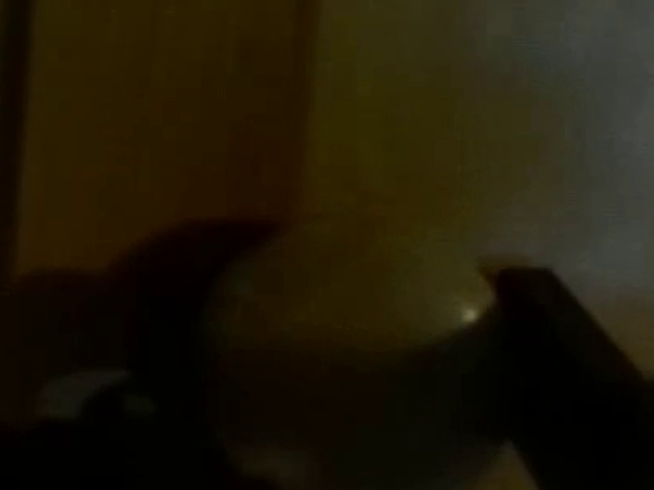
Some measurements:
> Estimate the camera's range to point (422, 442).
166 millimeters.
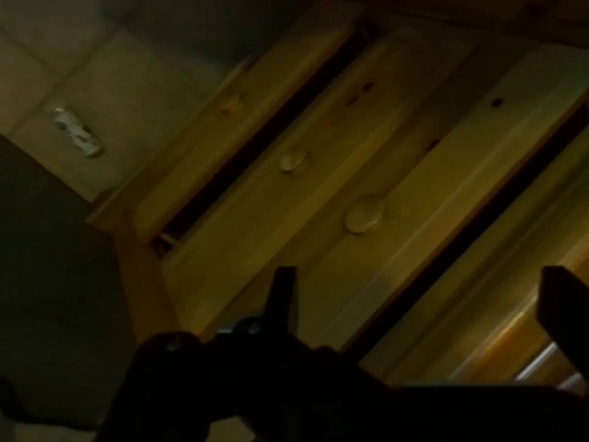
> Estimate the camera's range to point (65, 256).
1028 millimeters.
